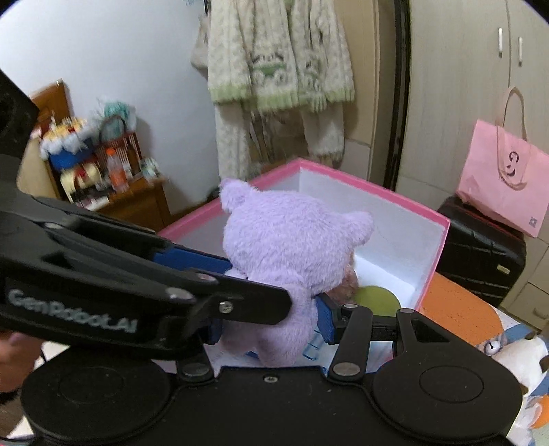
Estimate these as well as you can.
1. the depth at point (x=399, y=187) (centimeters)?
About 89 centimeters from the camera.
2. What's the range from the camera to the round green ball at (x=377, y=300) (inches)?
The depth is 9 inches.
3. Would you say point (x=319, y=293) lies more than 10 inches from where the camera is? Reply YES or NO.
NO.
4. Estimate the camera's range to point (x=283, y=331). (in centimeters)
Approximately 12 centimeters.
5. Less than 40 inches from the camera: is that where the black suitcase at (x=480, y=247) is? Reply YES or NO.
YES.
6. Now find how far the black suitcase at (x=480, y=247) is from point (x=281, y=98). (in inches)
30 inches
